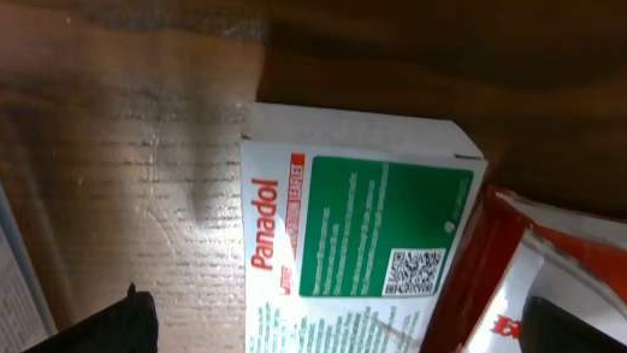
Report the depth value at point (569,68).
a) 7.5 in
b) 3.7 in
b)
What is the direct line distance between point (84,198) and point (593,217)?
a) 2.2 in
b) 3.5 in
c) 5.8 in
c)
If I'm looking through this camera, how far away is point (281,316)?
a) 3.6 in
b) 2.3 in
c) 9.5 in
d) 5.9 in
a)
Guess how far point (593,217) is from the lens.
a) 4.3 in
b) 6.6 in
a)
Distance from point (281,316) to point (569,68)?
a) 3.7 in
b) 11.0 in
c) 18.9 in
d) 6.4 in
a)
